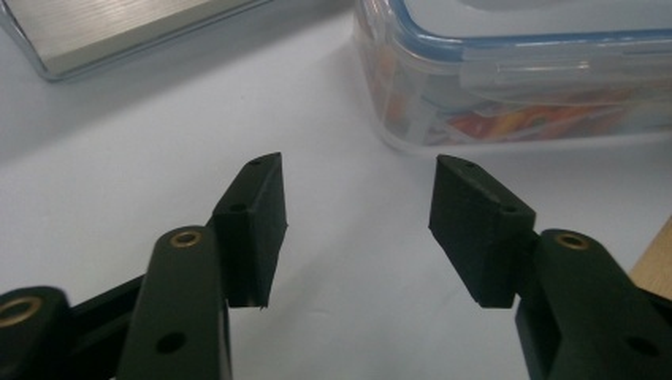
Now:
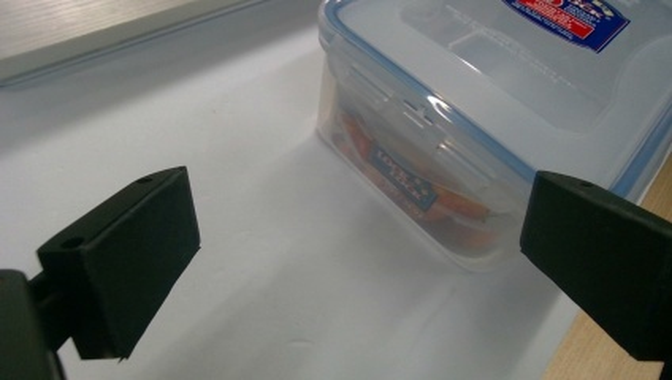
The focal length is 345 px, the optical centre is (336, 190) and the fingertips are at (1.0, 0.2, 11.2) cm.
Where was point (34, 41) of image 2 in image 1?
[85, 38]
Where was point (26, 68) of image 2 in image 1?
[79, 63]
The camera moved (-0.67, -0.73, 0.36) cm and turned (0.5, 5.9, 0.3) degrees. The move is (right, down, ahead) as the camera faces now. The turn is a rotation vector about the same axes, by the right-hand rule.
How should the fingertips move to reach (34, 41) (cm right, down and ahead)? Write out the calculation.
Same point in image 1: (85, 38)
Lens distortion: small
Without the rotation = (85, 38) rotated by (-0.5, -5.9, -0.3) degrees = (26, 30)
Parallax in y = 30 − 41 = -11 px
Pixels from centre = 30 − 190 = -160 px
Depth = (focal length × move down − pixels from centre × move ahead) ÷ parallax = (345 × (-0.73) − (-160) × 0.36) ÷ (-11) = (-251.85 − (-57.6)) ÷ (-11) = -194.25 ÷ (-11) = 17.7 cm
Right of the camera = (x − centre x) × depth ÷ focal length = (34 − 336) × 17.7 ÷ 345 = -15.5 cm
Down from the camera = (y − centre y) × depth ÷ focal length = (41 − 190) × 17.7 ÷ 345 = -7.6 cm
From the fingertips = (right, down, depth) − fingertips = (-15.5, -7.6, 17.7) − (1.0, 0.2, 11.2) = (-16.5, -7.8, 6.5) cm
If I closed now, would that point be between the fingertips? no
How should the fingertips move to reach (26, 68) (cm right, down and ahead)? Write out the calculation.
Same point in image 1: (79, 63)
Lens distortion: small, but the shift is too small to rely on once the turn is undone
Depth by eye ≈ 16.9 cm
Right of the camera = (x − centre x) × depth ÷ focal length = (26 − 336) × 16.9 ÷ 345 = -15.2 cm
Down from the camera = (y − centre y) × depth ÷ focal length = (68 − 190) × 16.9 ÷ 345 = -6.0 cm
From the fingertips = (right, down, depth) − fingertips = (-15.2, -6.0, 16.9) − (1.0, 0.2, 11.2) = (-16.2, -6.2, 5.7) cm
If I closed now, would that point be between the fingertips? no
